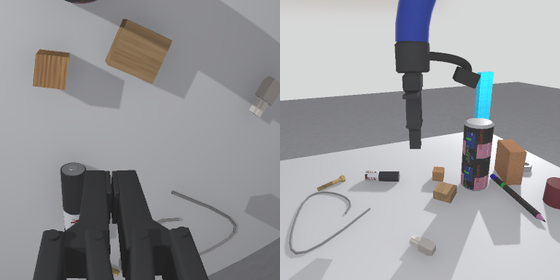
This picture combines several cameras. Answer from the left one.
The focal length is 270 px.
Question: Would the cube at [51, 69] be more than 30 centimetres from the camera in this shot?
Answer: No.

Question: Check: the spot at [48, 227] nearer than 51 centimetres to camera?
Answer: Yes.

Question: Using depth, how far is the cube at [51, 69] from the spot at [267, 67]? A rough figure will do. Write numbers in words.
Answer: Nineteen centimetres.

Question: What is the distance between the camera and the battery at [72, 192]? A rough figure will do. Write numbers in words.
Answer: Twenty-one centimetres.

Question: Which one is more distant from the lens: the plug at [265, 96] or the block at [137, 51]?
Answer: The plug.

